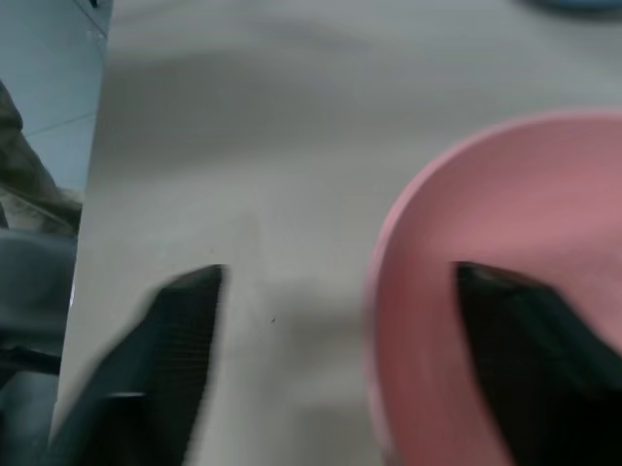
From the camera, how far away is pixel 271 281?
14.5 centimetres

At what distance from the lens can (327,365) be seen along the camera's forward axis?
0.400ft

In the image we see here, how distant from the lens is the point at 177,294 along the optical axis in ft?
0.251

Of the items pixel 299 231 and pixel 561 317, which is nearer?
pixel 561 317

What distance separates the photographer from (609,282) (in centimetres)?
12.2

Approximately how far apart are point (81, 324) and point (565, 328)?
150mm

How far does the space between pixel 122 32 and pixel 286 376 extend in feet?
0.730

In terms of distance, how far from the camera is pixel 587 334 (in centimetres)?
6.3

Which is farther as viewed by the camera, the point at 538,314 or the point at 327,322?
the point at 327,322

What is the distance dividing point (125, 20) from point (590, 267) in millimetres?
271

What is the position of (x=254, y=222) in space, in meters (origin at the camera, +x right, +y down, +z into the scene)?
(-0.022, -0.004, 0.161)

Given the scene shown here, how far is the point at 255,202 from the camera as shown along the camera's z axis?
166 mm

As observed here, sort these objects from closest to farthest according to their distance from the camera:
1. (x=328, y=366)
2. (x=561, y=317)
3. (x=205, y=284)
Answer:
(x=561, y=317), (x=205, y=284), (x=328, y=366)

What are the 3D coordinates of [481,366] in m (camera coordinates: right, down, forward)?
(0.040, 0.030, 0.086)

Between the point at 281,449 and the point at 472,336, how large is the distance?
0.203 feet

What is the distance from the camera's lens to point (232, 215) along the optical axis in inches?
6.43

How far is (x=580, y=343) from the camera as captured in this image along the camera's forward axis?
0.201ft

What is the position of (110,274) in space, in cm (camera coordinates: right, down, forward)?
(-7.8, 1.6, 15.2)

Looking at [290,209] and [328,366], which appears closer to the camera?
[328,366]

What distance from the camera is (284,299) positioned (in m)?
0.140

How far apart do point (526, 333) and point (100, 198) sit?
170mm

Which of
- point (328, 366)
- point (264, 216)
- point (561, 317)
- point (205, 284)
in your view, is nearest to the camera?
point (561, 317)
